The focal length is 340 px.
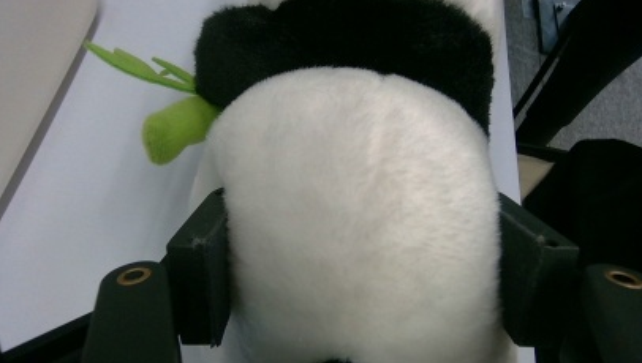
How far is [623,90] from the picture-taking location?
106.7cm

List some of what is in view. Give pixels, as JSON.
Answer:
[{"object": "thin green sprig", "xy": [130, 63]}]

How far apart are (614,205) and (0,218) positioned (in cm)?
43.7

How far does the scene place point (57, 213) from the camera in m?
0.199

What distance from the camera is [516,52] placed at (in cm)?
111.5

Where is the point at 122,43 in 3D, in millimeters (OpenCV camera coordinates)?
(-142, -99, 245)

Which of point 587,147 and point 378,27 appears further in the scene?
point 587,147

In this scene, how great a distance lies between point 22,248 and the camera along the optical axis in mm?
190

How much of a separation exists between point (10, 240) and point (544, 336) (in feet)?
0.823

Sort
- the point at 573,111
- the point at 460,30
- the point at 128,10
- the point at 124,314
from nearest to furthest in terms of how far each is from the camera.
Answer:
the point at 124,314 < the point at 460,30 < the point at 128,10 < the point at 573,111

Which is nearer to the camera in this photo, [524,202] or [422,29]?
[422,29]

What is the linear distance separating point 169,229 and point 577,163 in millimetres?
378

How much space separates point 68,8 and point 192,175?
0.441ft

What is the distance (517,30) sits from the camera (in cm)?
115.1

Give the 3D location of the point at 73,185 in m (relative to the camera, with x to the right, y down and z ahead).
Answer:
(-0.149, 0.002, 0.205)

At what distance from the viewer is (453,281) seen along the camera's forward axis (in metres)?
0.064

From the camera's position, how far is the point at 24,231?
0.194 metres

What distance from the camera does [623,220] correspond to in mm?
274
